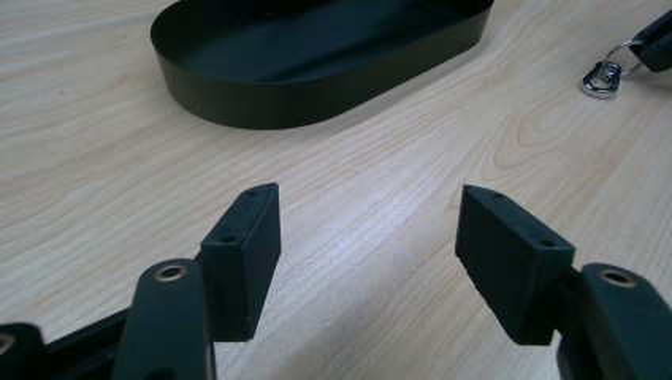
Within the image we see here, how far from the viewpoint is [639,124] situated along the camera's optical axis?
0.744 ft

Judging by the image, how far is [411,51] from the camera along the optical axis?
0.764 feet

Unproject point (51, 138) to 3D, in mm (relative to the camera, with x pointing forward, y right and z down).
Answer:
(191, -159, -29)

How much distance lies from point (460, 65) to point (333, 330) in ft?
0.75

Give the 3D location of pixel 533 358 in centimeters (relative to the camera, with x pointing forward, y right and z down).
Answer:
(12.5, 7.2, 6.2)

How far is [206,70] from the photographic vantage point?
24.2 cm

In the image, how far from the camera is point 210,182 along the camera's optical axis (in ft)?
0.58

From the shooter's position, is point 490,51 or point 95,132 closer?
point 95,132

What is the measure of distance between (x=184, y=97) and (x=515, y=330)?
7.95 inches

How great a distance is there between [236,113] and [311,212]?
77mm

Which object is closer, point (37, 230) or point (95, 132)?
point (37, 230)

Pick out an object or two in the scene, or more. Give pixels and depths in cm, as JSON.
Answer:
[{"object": "clip", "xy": [596, 78], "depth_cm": 25.6}]

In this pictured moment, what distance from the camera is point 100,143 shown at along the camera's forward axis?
0.625 ft

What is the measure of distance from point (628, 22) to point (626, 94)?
15.6 centimetres

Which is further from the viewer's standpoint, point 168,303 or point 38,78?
point 38,78

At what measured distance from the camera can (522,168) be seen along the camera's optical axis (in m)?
0.19

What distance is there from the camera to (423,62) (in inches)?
9.87

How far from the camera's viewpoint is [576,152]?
0.670 feet
